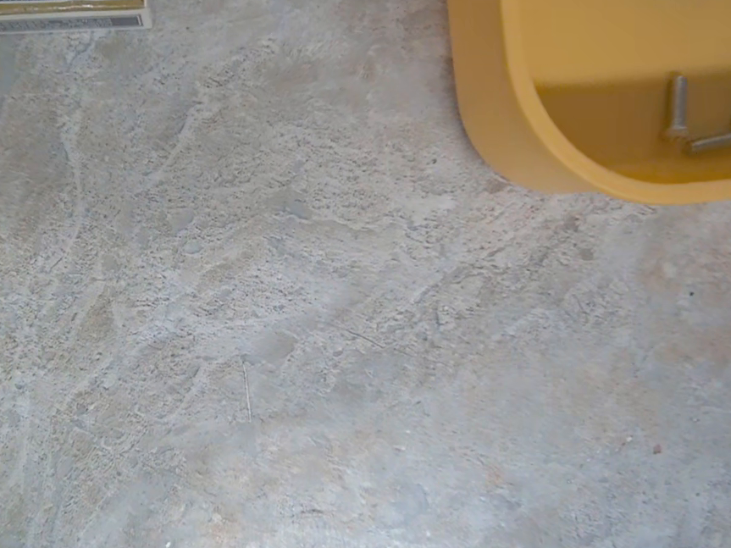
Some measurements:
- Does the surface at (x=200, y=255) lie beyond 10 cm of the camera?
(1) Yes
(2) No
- 1
